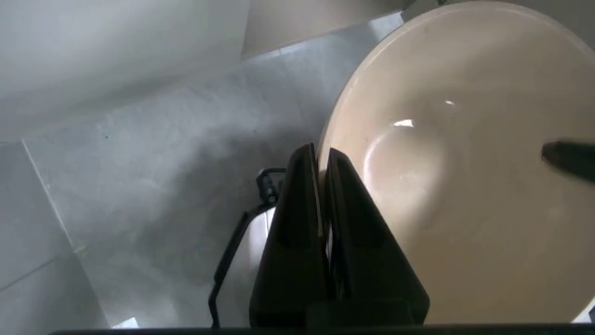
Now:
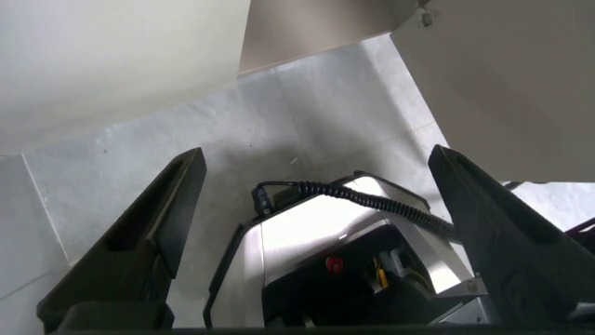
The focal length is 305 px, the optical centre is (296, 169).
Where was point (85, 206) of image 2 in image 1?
[88, 193]
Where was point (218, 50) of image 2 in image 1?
[221, 31]
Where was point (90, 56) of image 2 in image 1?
[84, 38]
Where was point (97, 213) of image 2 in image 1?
[100, 200]
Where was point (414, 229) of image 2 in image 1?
hidden
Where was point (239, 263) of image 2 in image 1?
[244, 250]
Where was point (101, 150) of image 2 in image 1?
[103, 136]
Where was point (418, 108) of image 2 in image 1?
hidden
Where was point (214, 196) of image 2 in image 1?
[218, 183]
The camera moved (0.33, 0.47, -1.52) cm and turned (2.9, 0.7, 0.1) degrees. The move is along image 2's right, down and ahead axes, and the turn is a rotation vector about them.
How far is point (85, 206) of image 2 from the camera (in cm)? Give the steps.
Same point in image 1: (88, 193)
Lens distortion: small
Corrected for the turn = (88, 193) rotated by (-2.9, -0.7, -0.1) degrees = (81, 209)
Parallax in x = 81 - 85 = -4 px, too small to triangulate
Depth ≈ 61.7 cm
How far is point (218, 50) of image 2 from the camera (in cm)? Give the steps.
Same point in image 1: (221, 31)
Lens distortion: small
Corrected for the turn = (221, 31) rotated by (-2.9, -0.7, -0.1) degrees = (218, 49)
Parallax in y = 49 - 50 = -1 px, too small to triangulate
Depth ≈ 40.4 cm
